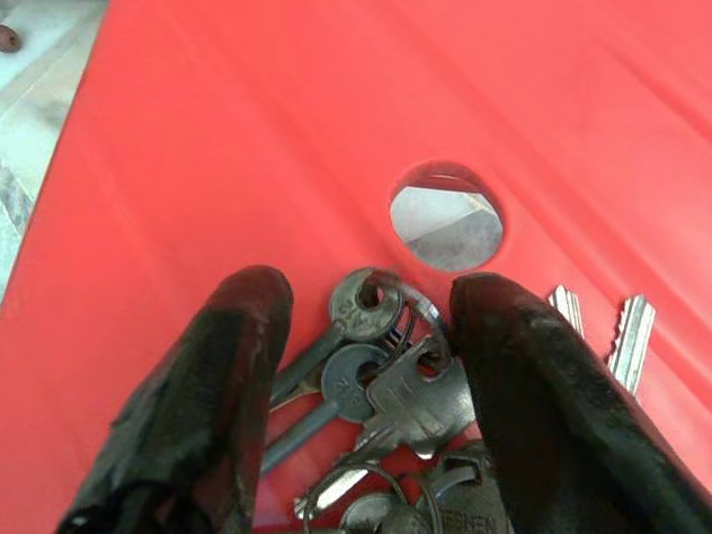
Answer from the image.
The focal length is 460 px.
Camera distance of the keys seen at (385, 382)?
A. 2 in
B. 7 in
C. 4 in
C
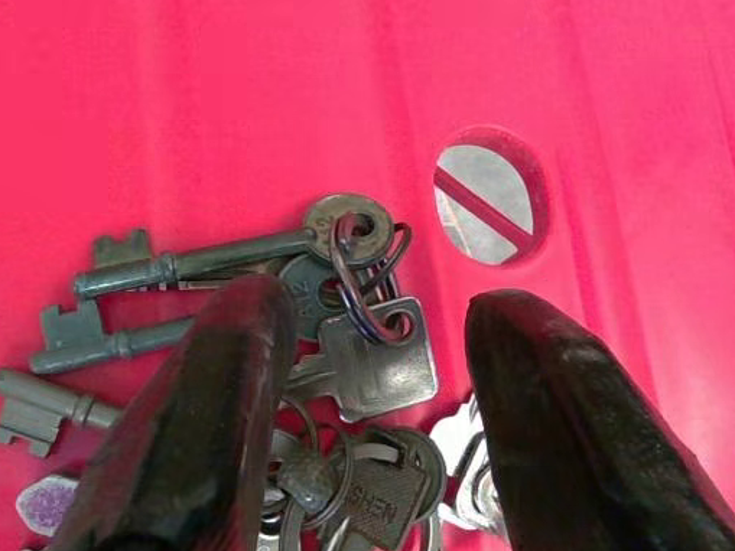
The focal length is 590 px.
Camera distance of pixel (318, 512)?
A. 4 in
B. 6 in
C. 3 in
A
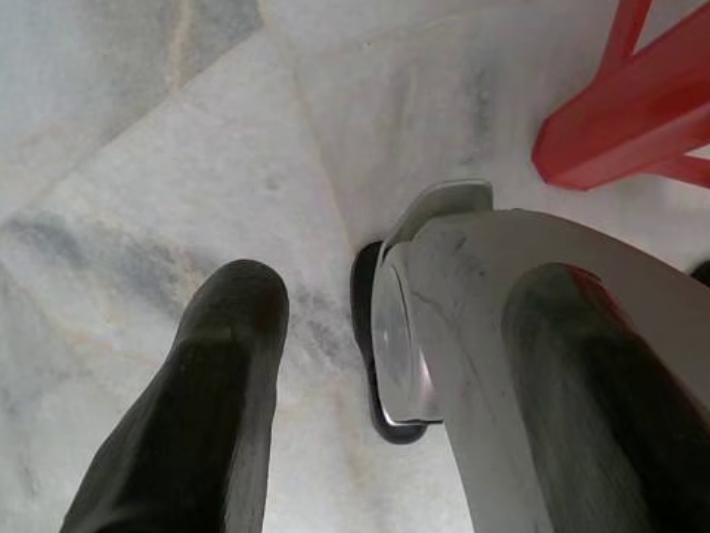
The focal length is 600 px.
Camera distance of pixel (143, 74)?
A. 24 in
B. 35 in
A
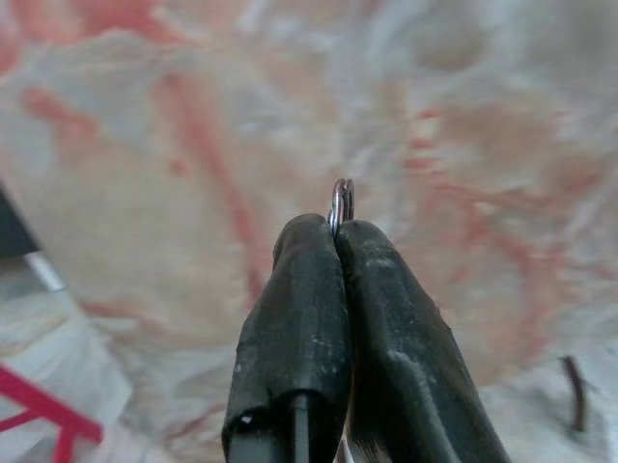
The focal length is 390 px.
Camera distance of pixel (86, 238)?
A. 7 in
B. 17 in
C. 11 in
C
